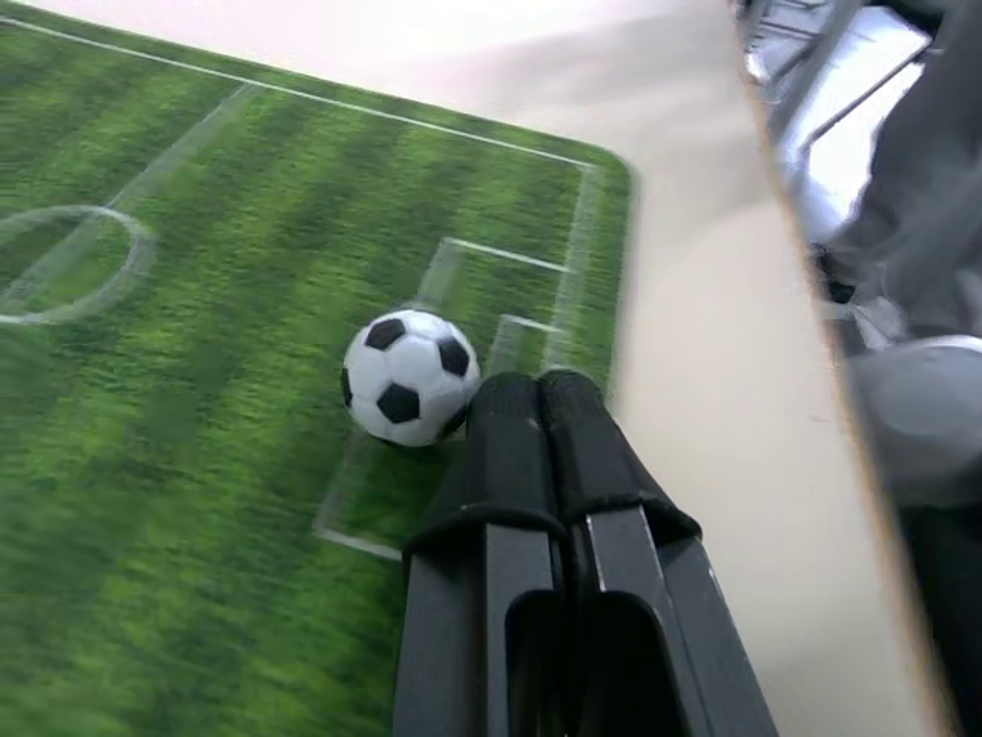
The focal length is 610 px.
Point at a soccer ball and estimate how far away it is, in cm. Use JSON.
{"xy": [410, 375], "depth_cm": 9.3}
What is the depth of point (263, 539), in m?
0.091
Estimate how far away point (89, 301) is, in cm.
11.9
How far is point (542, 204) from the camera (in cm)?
16.0
